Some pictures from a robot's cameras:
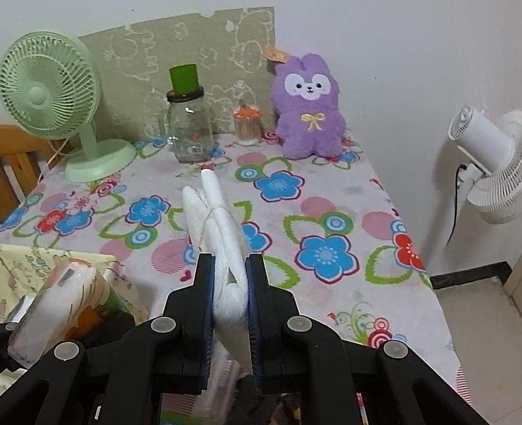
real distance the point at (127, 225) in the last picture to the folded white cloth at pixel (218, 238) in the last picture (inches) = 15
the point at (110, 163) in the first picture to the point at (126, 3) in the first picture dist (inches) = 14
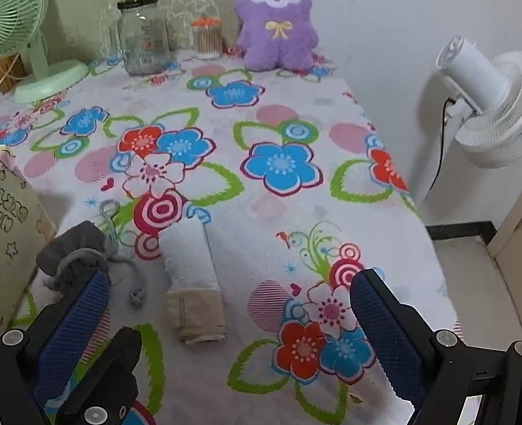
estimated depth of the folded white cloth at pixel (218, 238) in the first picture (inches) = 5
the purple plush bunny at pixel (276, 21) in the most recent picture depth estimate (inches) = 17
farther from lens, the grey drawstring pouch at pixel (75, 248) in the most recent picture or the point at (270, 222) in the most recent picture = point at (270, 222) in the most recent picture
